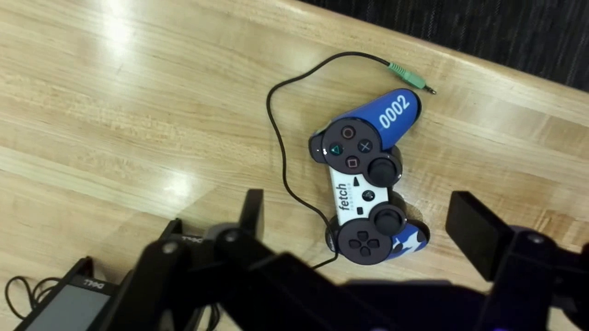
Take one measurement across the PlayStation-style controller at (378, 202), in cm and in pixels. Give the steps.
Physical size ≈ 13.5 cm
Opposite edges: (361, 106), (389, 259)
Size in pixels = √((389 - 361)² + (259 - 106)²) = 156 px
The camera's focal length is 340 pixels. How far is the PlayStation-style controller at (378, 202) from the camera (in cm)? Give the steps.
Depth = focal length × physical size / size in pixels = 340 × 13.5 / 156 = 29.4 cm
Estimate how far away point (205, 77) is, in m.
0.303
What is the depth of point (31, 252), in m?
0.389
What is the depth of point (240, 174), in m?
0.330
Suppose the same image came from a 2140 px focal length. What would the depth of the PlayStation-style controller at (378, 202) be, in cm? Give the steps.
Depth = focal length × physical size / size in pixels = 2140 × 13.5 / 156 = 185.2 cm
